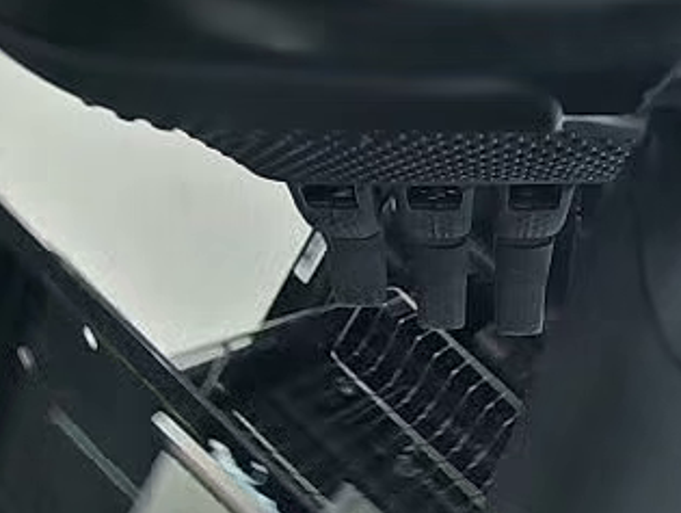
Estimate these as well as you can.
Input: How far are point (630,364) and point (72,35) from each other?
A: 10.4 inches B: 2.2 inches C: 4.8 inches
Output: B: 2.2 inches
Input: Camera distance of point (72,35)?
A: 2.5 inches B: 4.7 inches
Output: A: 2.5 inches
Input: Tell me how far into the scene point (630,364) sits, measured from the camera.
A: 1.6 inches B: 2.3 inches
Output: B: 2.3 inches
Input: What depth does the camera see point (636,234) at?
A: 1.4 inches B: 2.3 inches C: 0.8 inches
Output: B: 2.3 inches
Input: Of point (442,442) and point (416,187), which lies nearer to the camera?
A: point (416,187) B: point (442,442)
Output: A: point (416,187)
